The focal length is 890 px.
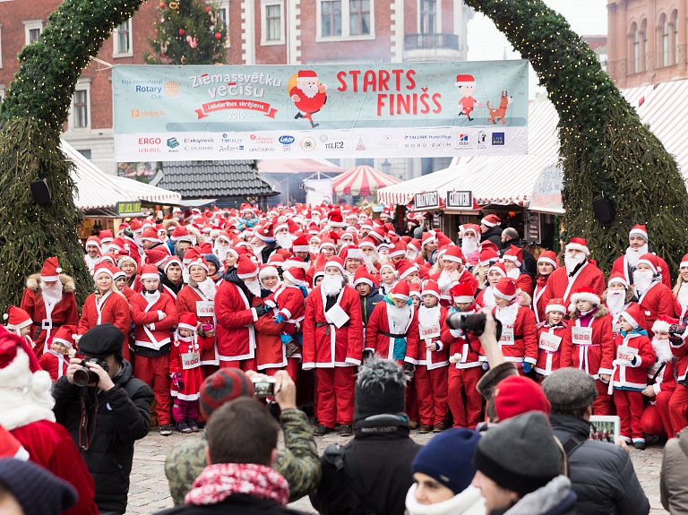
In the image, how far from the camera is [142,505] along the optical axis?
7047 mm

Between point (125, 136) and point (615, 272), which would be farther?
point (125, 136)

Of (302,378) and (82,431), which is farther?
(302,378)

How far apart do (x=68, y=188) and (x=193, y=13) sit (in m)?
31.6

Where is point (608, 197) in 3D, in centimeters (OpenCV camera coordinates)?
(327, -74, 1104)

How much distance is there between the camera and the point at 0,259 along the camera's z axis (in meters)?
10.4

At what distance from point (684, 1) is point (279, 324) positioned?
143 feet

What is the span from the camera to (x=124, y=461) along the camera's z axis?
15.9 feet

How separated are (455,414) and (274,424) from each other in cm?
675

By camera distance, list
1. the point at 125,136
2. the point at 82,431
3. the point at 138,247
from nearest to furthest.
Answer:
the point at 82,431
the point at 125,136
the point at 138,247

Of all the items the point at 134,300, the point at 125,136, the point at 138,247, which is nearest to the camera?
the point at 134,300

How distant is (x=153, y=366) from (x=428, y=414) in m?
3.10

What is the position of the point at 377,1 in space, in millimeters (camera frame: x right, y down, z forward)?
(2039, -15550, 54188)

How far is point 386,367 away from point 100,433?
1753 millimetres

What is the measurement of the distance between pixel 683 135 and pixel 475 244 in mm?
4027

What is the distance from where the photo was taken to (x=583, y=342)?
8.98 meters

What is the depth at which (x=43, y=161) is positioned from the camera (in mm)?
10547

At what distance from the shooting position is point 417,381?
9969mm

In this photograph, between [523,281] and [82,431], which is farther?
[523,281]

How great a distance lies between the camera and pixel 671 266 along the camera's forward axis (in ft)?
35.9

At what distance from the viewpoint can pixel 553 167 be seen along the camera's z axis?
47.6 feet

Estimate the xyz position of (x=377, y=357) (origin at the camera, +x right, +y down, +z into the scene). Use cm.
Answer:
(16, 47, 420)

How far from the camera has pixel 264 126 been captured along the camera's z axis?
12.6 m
